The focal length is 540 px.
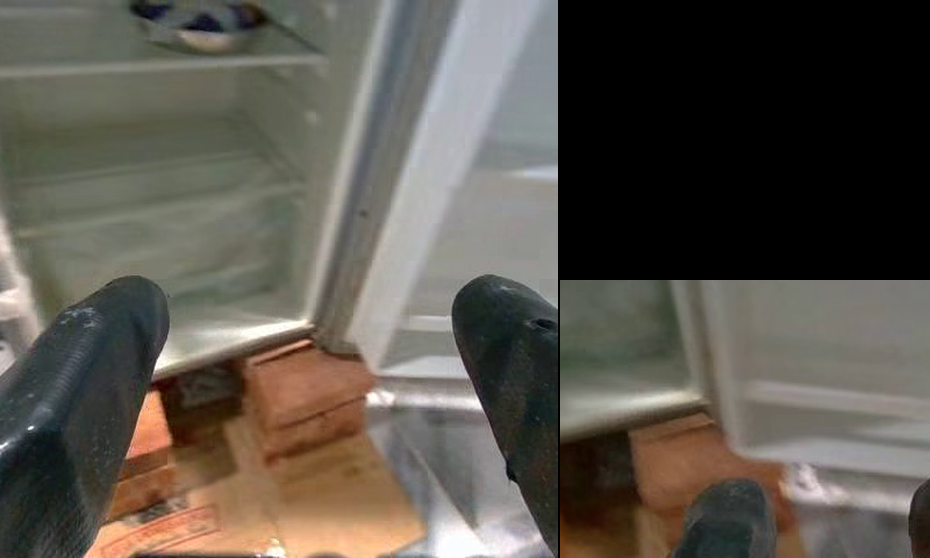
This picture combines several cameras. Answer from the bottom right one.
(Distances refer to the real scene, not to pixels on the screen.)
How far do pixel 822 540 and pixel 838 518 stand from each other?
0.166 feet

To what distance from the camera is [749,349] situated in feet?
1.81

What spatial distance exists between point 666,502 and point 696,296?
1.015 ft

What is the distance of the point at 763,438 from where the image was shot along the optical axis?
2.114 ft

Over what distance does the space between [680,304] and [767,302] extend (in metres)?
0.15

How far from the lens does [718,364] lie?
59.7 cm

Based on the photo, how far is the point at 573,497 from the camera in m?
0.96

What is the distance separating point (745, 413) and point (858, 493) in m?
0.41

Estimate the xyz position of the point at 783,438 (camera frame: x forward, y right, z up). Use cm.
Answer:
(64.4, 4.7, -2.4)

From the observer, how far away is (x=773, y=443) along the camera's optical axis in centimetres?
65.2

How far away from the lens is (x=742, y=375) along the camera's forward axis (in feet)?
1.89

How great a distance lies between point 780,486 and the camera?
31.78 inches

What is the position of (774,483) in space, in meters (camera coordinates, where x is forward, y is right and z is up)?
(0.793, 0.044, -0.097)

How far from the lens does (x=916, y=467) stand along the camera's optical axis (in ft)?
2.18

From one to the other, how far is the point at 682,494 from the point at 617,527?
8.42 inches

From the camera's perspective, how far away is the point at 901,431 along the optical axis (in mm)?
624

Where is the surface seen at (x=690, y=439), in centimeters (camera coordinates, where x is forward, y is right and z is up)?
(81.1, -8.0, -3.3)
